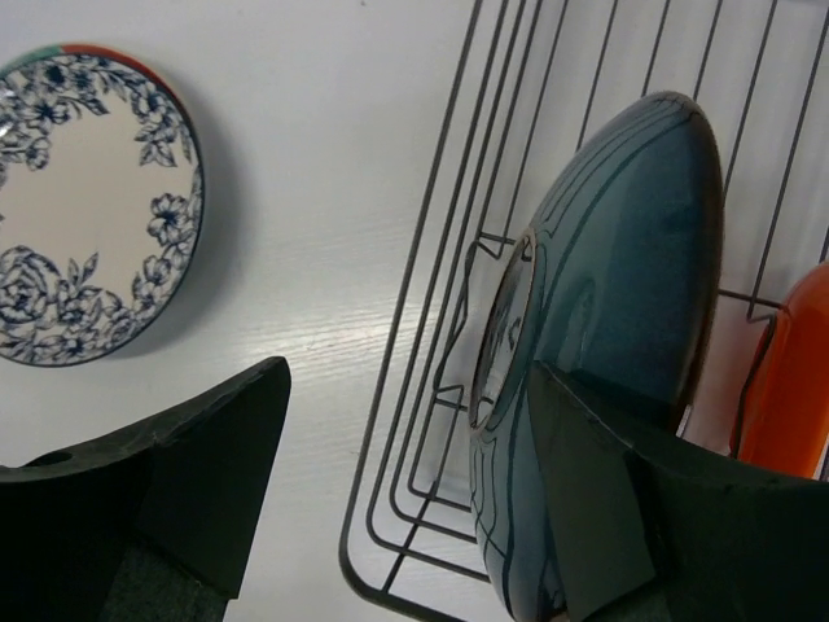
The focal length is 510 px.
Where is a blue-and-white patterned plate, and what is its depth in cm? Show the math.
Position in the image: (101, 184)
Edge pixels: (101, 48), (101, 355)
Span in pixels = 355 − 48 = 307 px
True span ≈ 21.0 cm
Depth = focal length × true span ÷ span in pixels = 510 × 21.0 ÷ 307 = 34.9 cm
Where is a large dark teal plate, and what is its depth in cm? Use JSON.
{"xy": [605, 298], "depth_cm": 12.4}
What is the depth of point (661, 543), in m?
0.07
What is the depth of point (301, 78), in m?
0.36
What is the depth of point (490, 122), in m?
0.34
